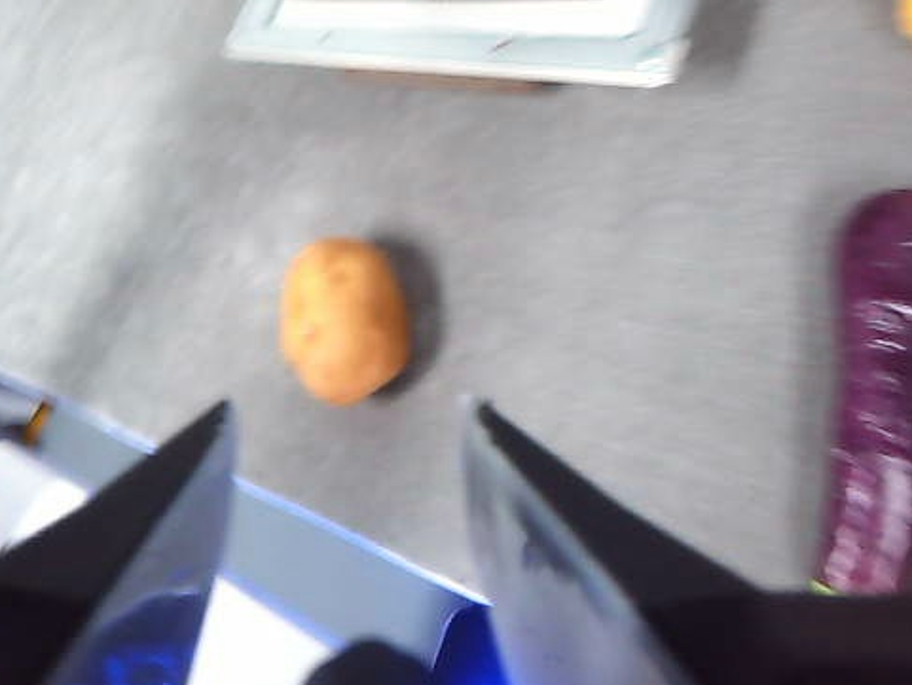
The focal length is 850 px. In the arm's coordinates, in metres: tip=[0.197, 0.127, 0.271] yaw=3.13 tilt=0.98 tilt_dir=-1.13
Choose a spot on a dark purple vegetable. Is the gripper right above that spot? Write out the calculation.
Dark purple vegetable: at (886, 462)
Going straight down, the gripper lands at: (725, 588)
Offset right in the picture ~ 0.066 m
Offset up in the picture ~ 0.033 m
Picture right, in the arm's axes = (cos(yaw), sin(yaw)) = (cos(3.13), sin(3.13)) = (-1.000, 0.012)
Picture up, in the arm's axes = (-sin(yaw), cos(yaw)) = (-0.012, -1.000)
Move = offset right * picture right + offset up * picture up = 0.066 * (-1.000, 0.012) + 0.033 * (-0.012, -1.000) = (-0.066, -0.032) m
Target = tip + move = (0.197, 0.127) + (-0.066, -0.032) = (0.131, 0.095) m
Distance to move = sqrt((-0.066)**2 + (-0.032)**2) = 0.073 m
Lined up (within 0.02 m)? 0.073 >= 0.02, so no
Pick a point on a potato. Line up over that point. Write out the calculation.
Potato: at (347, 338)
Going straight down, the gripper lands at: (725, 588)
Offset right in the picture ~ -0.142 m
Offset up in the picture ~ 0.113 m
Picture right, in the arm's axes = (cos(yaw), sin(yaw)) = (cos(3.13), sin(3.13)) = (-1.000, 0.012)
Picture up, in the arm's axes = (-sin(yaw), cos(yaw)) = (-0.012, -1.000)
Move = offset right * picture right + offset up * picture up = -0.142 * (-1.000, 0.012) + 0.113 * (-0.012, -1.000) = (0.141, -0.115) m
Target = tip + move = (0.197, 0.127) + (0.141, -0.115) = (0.338, 0.012) m
Distance to move = sqrt(0.141**2 + (-0.115)**2) = 0.182 m
Already lined up (within 0.02 m)? 0.182 >= 0.02, so no
